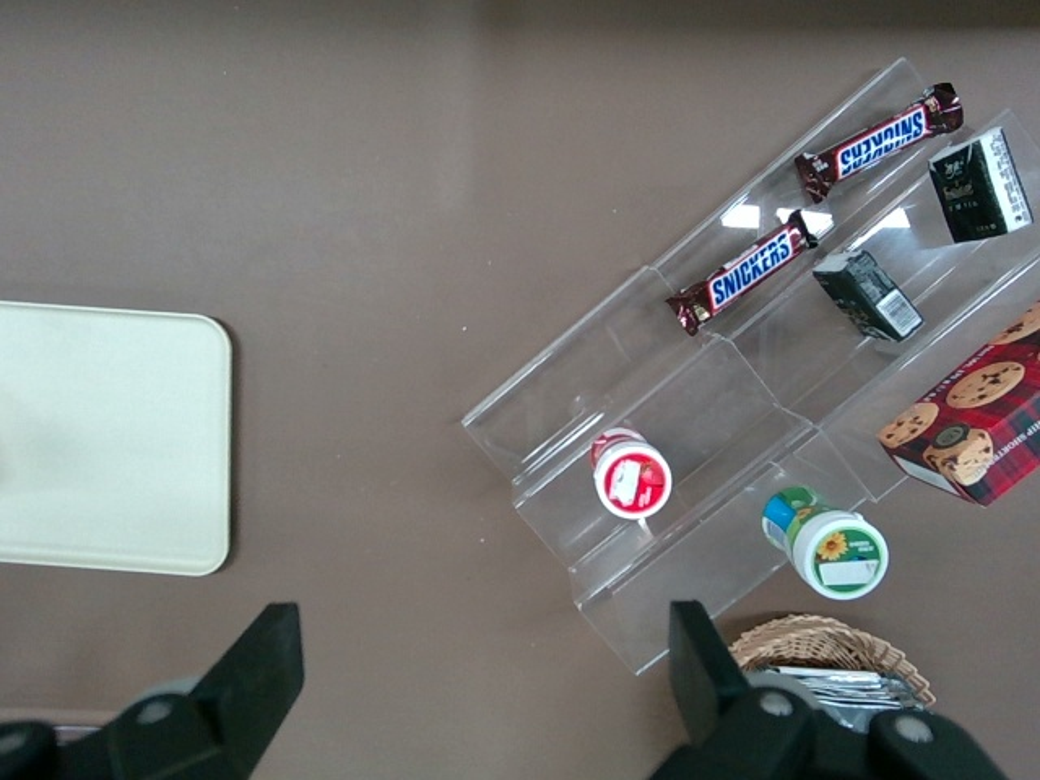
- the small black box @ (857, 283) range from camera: 48.4 cm.
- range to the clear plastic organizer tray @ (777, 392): 59.8 cm.
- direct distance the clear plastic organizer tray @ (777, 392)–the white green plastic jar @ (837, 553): 24.6 cm.
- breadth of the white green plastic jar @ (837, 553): 4.7 cm.
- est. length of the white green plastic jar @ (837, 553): 8.1 cm.
